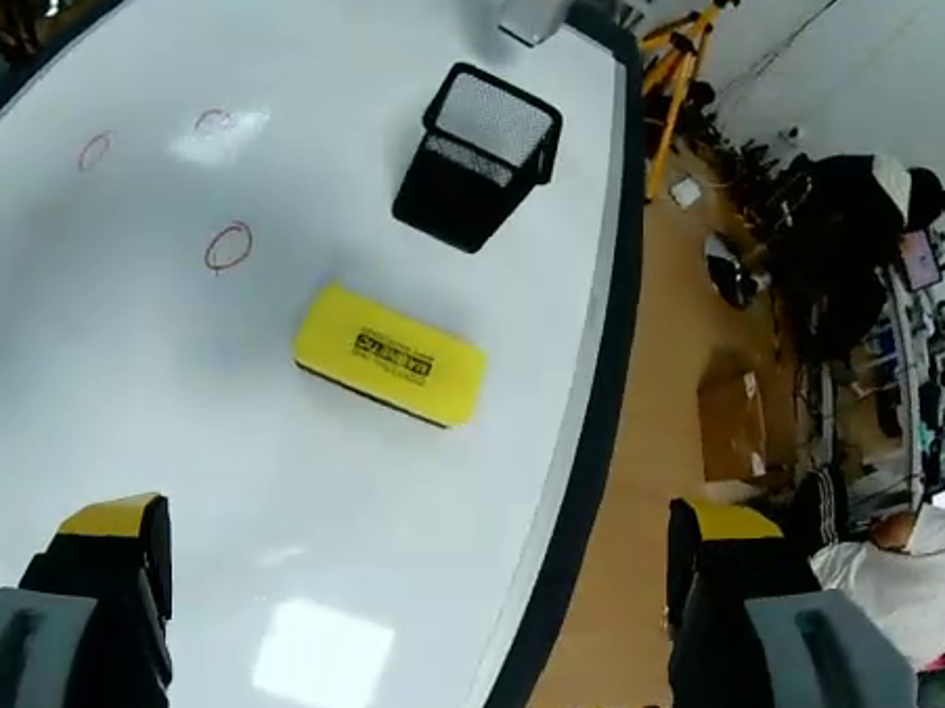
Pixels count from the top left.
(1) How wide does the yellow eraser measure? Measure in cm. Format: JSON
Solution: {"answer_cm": 5.1}
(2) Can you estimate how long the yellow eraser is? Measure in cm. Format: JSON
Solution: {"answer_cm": 10.9}
